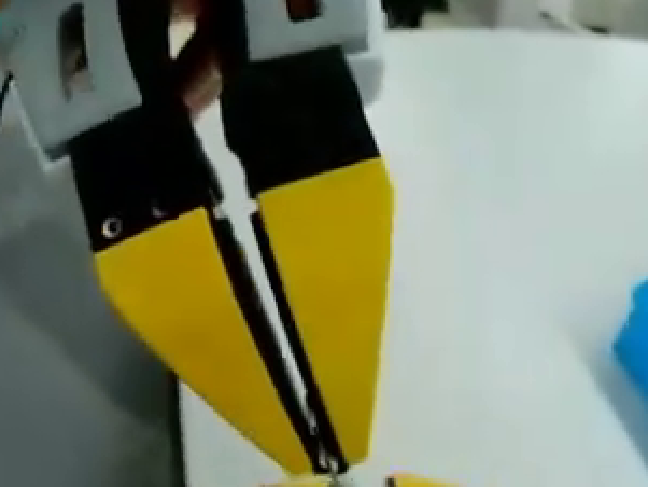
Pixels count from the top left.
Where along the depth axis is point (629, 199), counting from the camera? 14 inches
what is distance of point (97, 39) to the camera 3 inches
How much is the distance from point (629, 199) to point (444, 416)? 12 inches
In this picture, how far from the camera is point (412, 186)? 15 inches
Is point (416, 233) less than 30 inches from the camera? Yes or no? yes
